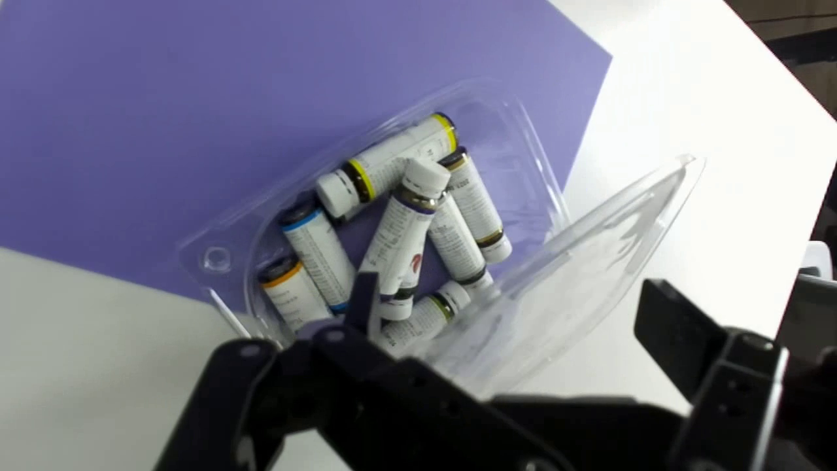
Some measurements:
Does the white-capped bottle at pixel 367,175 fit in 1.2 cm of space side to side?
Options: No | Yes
No
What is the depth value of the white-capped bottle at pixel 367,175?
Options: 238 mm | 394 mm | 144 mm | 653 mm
238 mm
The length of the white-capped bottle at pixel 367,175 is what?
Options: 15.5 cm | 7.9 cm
7.9 cm
